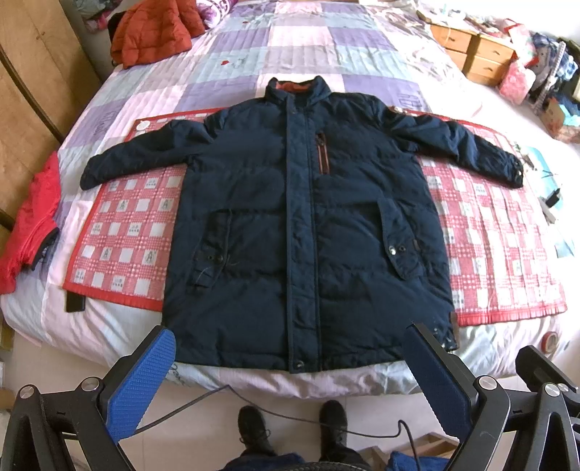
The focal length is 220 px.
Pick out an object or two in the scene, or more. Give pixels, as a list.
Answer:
- large navy padded coat (305, 231)
- quilted bed (290, 44)
- orange jacket (152, 29)
- red checked mat (500, 246)

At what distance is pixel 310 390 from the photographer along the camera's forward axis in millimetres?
355

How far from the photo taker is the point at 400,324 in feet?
1.121
